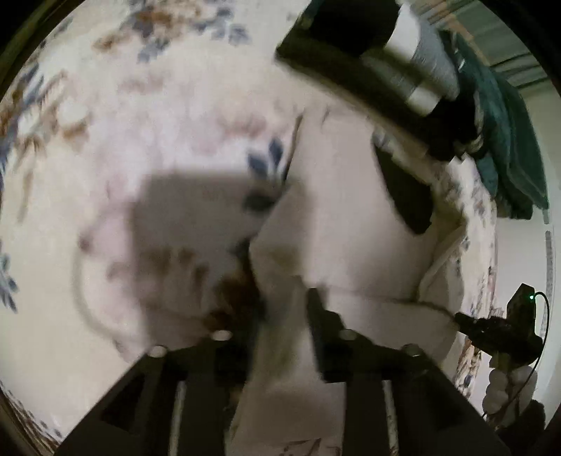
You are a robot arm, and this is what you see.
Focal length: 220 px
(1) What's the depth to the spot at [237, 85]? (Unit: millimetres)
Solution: Along the camera's viewing axis, the spot at [237, 85] is 152 millimetres out.
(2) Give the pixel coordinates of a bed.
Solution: [147, 115]
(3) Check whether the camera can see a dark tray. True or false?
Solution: false
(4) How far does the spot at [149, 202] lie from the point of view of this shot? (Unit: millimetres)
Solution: In camera coordinates, the spot at [149, 202] has a depth of 121 millimetres.
